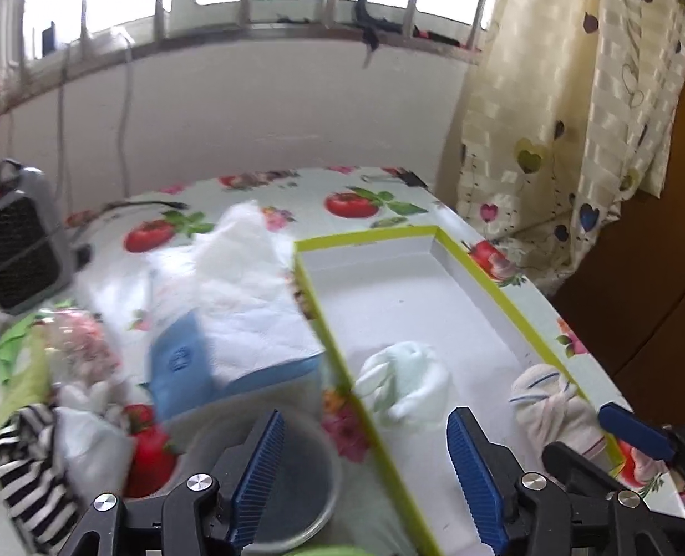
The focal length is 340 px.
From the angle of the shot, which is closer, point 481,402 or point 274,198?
point 481,402

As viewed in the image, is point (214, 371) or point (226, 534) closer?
point (226, 534)

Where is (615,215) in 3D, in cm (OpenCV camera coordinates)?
(71.9, -20.0, 69.1)

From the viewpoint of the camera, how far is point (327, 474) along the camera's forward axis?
12.5 centimetres

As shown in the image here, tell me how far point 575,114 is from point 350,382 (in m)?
0.654

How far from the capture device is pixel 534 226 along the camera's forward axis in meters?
0.653

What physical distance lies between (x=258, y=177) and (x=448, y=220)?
0.262 meters

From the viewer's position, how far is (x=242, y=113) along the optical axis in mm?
516

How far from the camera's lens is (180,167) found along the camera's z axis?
21.21 inches

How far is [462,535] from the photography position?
0.145 metres

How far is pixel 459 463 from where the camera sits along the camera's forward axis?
0.091m

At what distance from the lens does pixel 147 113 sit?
457 millimetres

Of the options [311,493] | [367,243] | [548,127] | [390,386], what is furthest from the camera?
[548,127]

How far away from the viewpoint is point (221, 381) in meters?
0.144

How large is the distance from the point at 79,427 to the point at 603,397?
38.4cm

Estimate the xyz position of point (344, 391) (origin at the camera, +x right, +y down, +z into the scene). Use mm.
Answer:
(1, 74, 215)

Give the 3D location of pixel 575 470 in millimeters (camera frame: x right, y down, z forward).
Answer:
(107, 84, 111)

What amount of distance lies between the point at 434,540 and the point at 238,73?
614 millimetres

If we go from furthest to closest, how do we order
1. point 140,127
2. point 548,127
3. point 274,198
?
point 548,127
point 140,127
point 274,198

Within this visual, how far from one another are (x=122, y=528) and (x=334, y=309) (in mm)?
230

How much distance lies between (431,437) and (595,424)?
0.363 ft

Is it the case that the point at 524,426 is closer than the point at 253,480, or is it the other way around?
the point at 253,480

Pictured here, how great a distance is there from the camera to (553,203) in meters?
0.611
